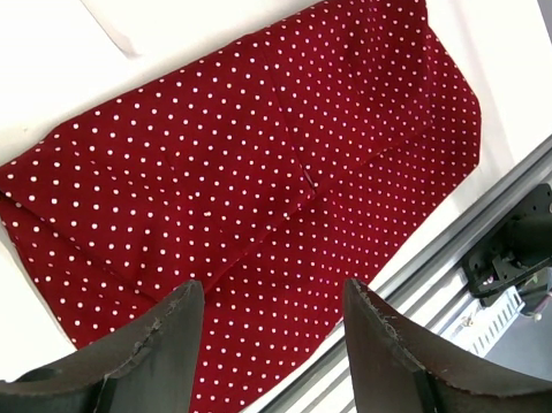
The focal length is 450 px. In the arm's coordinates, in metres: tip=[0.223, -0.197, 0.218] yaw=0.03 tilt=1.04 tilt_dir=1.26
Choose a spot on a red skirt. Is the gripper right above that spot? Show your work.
Red skirt: at (266, 173)
Where the gripper would land: (139, 271)
Gap right in the image ~ 0.101 m
Gap up in the image ~ 0.079 m
Image right, in the arm's axes = (cos(yaw), sin(yaw)) = (cos(0.03), sin(0.03)) = (1.000, 0.030)
Image up, in the arm's axes = (-sin(yaw), cos(yaw)) = (-0.030, 1.000)
Move = gap right * image right + gap up * image up = 0.101 * (1.000, 0.030) + 0.079 * (-0.030, 1.000) = (0.099, 0.082) m
New position = tip + move = (0.223, -0.197) + (0.099, 0.082) = (0.322, -0.115) m
Length of the move = sqrt(0.099**2 + 0.082**2) = 0.129 m
Lined up (within 0.02 m)? 0.129 >= 0.02, so no
